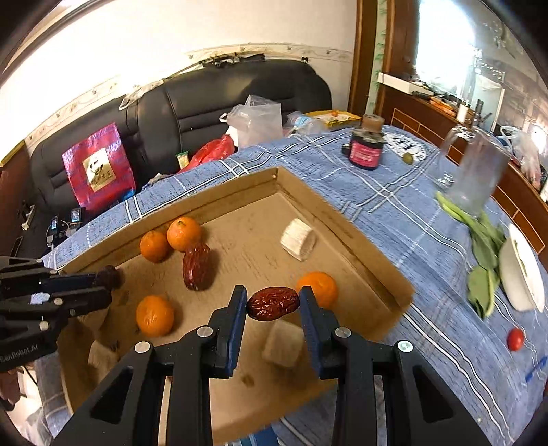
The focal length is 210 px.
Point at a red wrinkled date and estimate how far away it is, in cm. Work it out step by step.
Position in the image: (269, 304)
Endpoints: (269, 287), (275, 319)
Size in the image = sqrt((275 - 269)^2 + (319 - 287)^2) = 33 px
Real size ≈ 1.9 cm
Depth = focal length * real size / size in the image = 210 * 1.9 / 33 = 12.1 cm
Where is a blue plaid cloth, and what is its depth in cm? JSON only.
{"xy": [390, 203], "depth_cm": 25.7}
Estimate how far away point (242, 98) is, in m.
0.86
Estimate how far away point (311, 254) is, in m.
0.20
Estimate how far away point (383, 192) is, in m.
0.27
